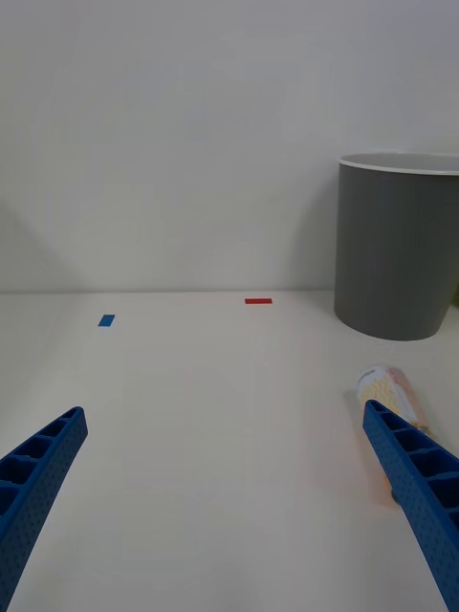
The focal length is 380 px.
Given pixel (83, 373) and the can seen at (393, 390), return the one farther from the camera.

pixel (83, 373)

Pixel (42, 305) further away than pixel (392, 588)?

yes

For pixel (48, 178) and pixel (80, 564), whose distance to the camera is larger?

pixel (48, 178)

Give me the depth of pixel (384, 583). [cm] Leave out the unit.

25.6

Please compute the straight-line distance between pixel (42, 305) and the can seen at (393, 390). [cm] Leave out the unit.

55.7

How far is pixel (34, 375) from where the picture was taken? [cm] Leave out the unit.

46.3

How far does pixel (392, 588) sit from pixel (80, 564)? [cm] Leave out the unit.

21.8

